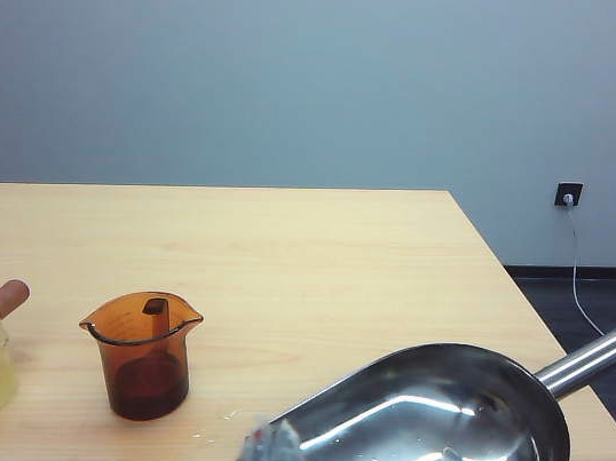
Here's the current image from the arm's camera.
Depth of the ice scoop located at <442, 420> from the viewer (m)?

Roughly 0.296 m.

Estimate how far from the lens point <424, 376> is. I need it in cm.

About 31.4 cm.

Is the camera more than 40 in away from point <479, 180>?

yes

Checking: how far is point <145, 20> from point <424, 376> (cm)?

approx 161.4 cm

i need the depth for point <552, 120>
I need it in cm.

That's 186.8 cm.

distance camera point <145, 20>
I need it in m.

Point <145, 20> sits about 1.632 m away.

